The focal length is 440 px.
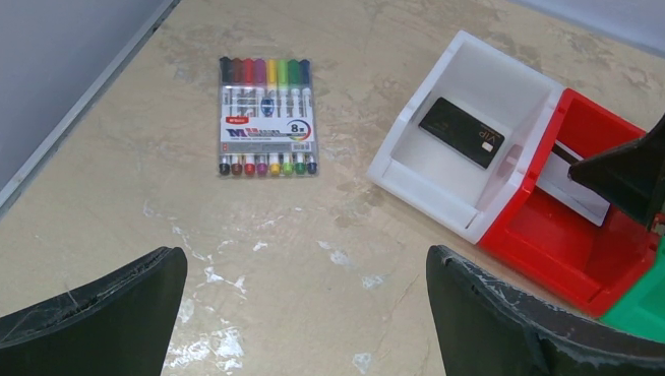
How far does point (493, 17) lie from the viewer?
58.7 cm

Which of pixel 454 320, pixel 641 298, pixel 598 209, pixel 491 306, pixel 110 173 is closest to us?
pixel 491 306

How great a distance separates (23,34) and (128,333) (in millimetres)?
411

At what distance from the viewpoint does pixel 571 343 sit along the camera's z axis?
0.225 ft

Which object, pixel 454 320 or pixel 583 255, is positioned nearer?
pixel 454 320

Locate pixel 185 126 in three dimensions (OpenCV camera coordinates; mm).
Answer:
(-150, -63, 442)

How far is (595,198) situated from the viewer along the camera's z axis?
450 millimetres

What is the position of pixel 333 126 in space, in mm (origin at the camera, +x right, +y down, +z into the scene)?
(0, -66, 468)

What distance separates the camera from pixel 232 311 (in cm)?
36.8

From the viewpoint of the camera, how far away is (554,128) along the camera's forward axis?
16.02 inches

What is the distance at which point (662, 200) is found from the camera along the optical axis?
303 millimetres

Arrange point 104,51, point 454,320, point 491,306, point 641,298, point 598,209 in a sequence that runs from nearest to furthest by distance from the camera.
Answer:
point 491,306
point 454,320
point 641,298
point 598,209
point 104,51

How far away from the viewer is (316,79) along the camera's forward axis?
49.5 cm

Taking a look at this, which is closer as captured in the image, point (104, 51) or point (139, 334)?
point (139, 334)

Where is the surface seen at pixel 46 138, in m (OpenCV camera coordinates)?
(-0.292, -0.050, 0.437)

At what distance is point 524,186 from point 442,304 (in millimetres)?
279

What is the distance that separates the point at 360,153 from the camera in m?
0.458

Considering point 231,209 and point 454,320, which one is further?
point 231,209

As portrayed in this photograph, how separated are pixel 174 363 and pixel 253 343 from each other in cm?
6.3

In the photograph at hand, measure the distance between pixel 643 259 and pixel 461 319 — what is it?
0.321 m

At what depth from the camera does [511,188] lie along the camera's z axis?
37.5 cm

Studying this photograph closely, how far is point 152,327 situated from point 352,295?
28.5cm

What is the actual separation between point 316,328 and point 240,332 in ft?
0.209
